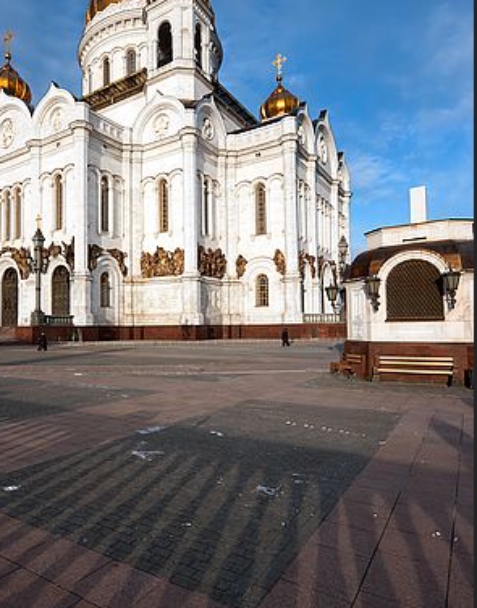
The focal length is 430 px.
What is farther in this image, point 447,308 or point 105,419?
point 447,308

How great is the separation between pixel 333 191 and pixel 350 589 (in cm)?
4444

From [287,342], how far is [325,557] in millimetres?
23730

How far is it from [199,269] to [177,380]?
20.8 m

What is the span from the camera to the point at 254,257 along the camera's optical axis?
112 ft

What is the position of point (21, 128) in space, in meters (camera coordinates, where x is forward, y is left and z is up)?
(35.41, 18.66, 15.08)

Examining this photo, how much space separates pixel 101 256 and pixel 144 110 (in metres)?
12.4

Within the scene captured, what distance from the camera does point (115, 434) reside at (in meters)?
5.62

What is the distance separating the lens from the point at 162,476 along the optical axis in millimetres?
4112

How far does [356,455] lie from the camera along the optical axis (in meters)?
4.97

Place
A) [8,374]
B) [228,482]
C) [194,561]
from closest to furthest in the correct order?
[194,561] → [228,482] → [8,374]

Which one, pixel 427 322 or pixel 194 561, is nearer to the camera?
pixel 194 561

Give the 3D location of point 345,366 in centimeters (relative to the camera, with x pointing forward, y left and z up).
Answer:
(1178, -282, -167)

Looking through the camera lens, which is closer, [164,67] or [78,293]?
[78,293]

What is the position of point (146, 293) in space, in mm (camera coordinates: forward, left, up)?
(32112, 7096, 824)

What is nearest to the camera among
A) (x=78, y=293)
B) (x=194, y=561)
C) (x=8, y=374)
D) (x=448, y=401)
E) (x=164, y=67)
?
(x=194, y=561)

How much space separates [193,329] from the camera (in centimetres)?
2947

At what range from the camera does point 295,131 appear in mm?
33951

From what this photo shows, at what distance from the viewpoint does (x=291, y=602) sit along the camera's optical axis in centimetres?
230

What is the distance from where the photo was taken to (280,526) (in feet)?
10.4

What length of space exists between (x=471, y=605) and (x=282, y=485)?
1735 millimetres

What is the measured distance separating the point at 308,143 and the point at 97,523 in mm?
39825

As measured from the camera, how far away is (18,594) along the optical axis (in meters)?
2.28
